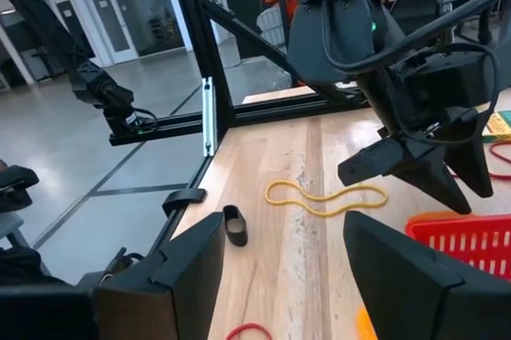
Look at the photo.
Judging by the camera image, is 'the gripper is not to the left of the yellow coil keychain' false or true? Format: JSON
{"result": "false"}
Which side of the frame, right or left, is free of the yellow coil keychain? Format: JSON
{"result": "left"}
